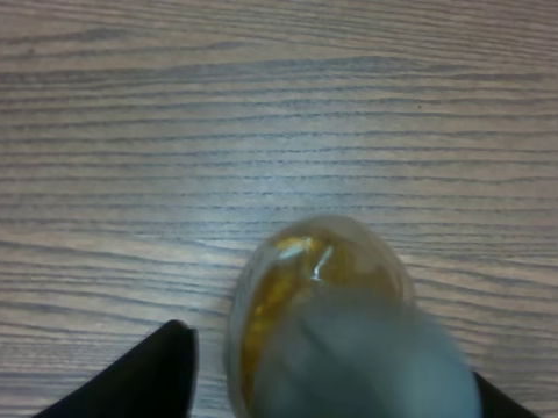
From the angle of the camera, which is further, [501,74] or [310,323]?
[501,74]

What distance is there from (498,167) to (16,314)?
0.927 ft

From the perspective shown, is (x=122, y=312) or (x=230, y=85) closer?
(x=122, y=312)

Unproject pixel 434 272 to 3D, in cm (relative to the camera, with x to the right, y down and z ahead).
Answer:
(8.9, 3.6, 21.4)

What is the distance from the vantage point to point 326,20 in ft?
0.759

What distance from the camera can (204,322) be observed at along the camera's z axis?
204 millimetres

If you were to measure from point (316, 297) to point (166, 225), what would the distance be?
9.1cm

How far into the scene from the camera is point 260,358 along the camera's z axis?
0.650 ft

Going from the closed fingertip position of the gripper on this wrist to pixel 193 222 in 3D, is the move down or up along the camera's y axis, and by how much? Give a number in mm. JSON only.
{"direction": "up", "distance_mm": 27}

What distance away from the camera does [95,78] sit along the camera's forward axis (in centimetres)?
21.9

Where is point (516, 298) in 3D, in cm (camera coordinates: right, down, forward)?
(13.9, 5.3, 21.4)

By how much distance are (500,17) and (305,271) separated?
207mm

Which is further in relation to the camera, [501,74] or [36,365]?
[501,74]

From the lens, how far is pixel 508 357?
209 mm

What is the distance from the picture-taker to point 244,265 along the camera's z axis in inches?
8.23

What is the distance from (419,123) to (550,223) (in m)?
0.100

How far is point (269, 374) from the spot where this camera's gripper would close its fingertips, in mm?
114

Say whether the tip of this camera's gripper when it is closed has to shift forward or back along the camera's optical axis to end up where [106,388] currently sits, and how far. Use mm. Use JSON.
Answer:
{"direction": "back", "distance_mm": 32}

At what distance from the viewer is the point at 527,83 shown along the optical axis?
233 mm

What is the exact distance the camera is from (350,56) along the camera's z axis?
22.9 centimetres

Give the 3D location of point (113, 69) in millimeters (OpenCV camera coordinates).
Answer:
(-95, -81, 220)

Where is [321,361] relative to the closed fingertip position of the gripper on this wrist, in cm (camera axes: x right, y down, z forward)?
(2.0, 4.7, 10.3)

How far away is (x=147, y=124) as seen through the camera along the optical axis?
217 mm

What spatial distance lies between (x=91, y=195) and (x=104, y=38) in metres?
0.093

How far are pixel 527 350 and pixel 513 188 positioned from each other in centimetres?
9.5
